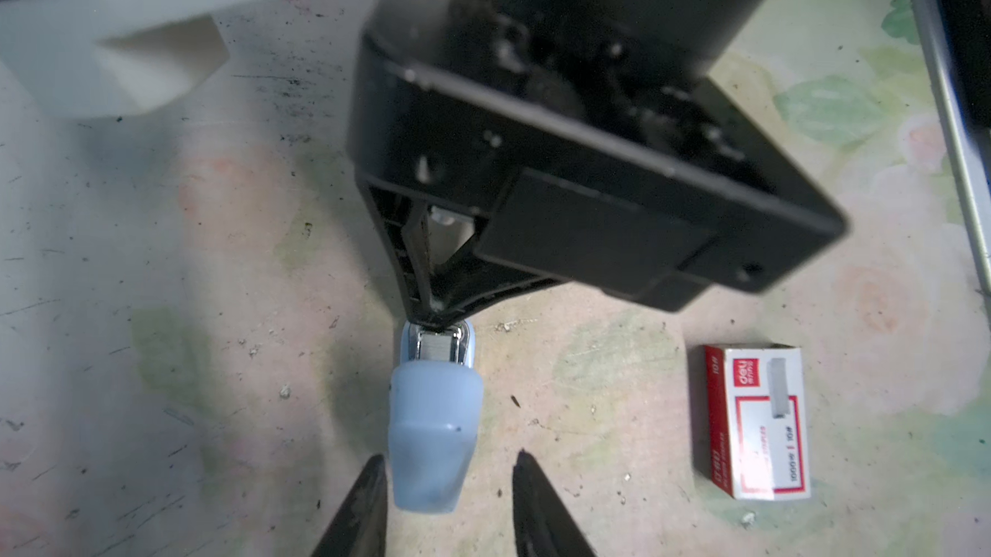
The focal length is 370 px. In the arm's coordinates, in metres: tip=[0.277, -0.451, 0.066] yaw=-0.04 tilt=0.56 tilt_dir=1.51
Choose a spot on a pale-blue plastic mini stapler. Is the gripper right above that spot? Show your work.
Pale-blue plastic mini stapler: at (433, 427)
Where the gripper would land: (443, 447)
Gap right in the image ≈ -0.002 m
Gap up in the image ≈ 0.005 m
Image right, in the arm's axes = (cos(yaw), sin(yaw)) = (cos(-0.04), sin(-0.04)) = (0.999, -0.040)
Image up, in the arm's axes = (-sin(yaw), cos(yaw)) = (0.040, 0.999)
Move = gap right × image right + gap up × image up = -0.002 × (0.999, -0.040) + 0.005 × (0.040, 0.999) = (-0.002, 0.005) m
New position = tip + move = (0.277, -0.451) + (-0.002, 0.005) = (0.275, -0.446) m
Length of the move = √((-0.002)² + 0.005²) = 0.005 m
Lined up (within 0.02 m)? 0.005 < 0.02, so yes
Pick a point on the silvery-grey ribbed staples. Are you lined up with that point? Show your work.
Silvery-grey ribbed staples: at (438, 351)
Where the gripper would land: (443, 447)
Gap right in the image ≈ -0.002 m
Gap up in the image ≈ 0.023 m
Image right, in the arm's axes = (cos(yaw), sin(yaw)) = (cos(-0.04), sin(-0.04)) = (0.999, -0.040)
Image up, in the arm's axes = (-sin(yaw), cos(yaw)) = (0.040, 0.999)
Move = gap right × image right + gap up × image up = -0.002 × (0.999, -0.040) + 0.023 × (0.040, 0.999) = (-0.001, 0.023) m
New position = tip + move = (0.277, -0.451) + (-0.001, 0.023) = (0.276, -0.428) m
Length of the move = √((-0.001)² + 0.023²) = 0.023 m
Lined up (within 0.02 m)? 0.023 ≥ 0.02, so no
